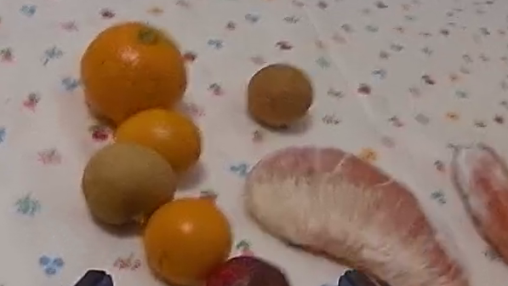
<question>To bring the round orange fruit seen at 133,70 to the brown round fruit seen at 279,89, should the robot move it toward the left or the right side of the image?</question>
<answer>right</answer>
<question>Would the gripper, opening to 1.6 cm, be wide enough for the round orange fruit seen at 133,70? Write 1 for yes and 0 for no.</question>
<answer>0</answer>
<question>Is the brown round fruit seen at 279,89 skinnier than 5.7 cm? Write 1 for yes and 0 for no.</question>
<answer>1</answer>
